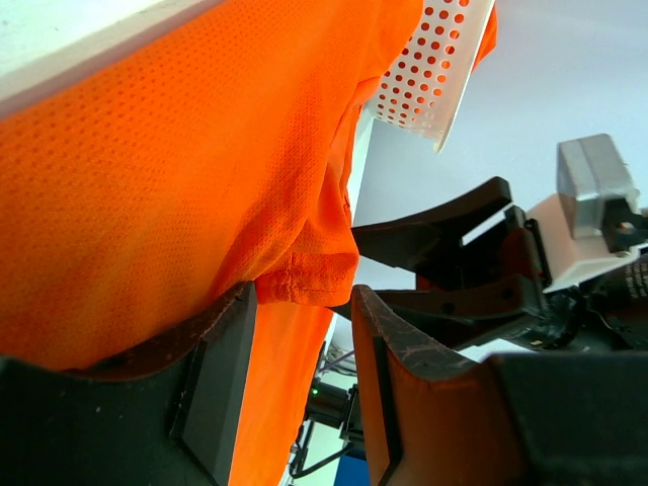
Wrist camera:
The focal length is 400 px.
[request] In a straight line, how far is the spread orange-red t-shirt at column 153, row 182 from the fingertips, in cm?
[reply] 7.7
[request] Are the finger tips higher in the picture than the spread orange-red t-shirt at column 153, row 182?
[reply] no
